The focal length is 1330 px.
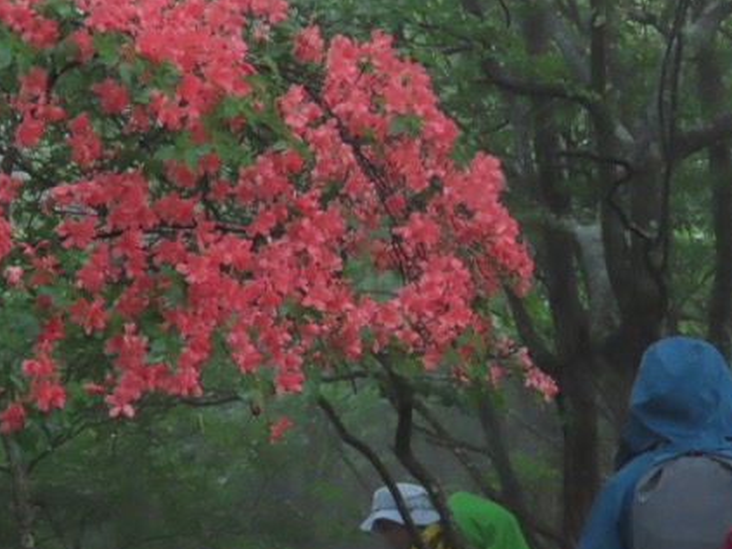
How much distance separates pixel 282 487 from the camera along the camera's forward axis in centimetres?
1492

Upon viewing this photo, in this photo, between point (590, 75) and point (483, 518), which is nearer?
point (483, 518)

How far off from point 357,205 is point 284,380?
805mm

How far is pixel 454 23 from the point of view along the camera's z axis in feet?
23.4

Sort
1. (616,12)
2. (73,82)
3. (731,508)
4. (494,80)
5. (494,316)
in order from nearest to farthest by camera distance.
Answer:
(731,508)
(73,82)
(494,316)
(494,80)
(616,12)

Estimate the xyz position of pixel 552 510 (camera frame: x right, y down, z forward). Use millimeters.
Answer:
(2094, 2646, 15064)

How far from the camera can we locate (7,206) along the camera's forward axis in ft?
10.8

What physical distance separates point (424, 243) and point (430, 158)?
0.28m

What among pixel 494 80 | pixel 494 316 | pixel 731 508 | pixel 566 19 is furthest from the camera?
pixel 566 19

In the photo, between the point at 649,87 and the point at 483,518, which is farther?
the point at 649,87

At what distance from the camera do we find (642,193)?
25.9ft

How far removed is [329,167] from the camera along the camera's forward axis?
369 cm

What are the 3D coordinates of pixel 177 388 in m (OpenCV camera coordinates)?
(-0.44, 0.27, 3.07)

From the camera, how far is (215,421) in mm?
10458

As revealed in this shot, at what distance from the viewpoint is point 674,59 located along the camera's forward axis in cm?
756

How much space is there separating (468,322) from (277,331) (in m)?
0.79

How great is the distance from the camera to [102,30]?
10.7 ft

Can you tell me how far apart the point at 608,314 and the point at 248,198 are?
465 centimetres

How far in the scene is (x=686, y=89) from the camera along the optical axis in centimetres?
949

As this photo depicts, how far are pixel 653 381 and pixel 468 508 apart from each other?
171 cm

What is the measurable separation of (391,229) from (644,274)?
3684mm

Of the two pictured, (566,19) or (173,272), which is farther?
(566,19)

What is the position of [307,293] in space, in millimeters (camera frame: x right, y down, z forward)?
(-151, 49, 3403)
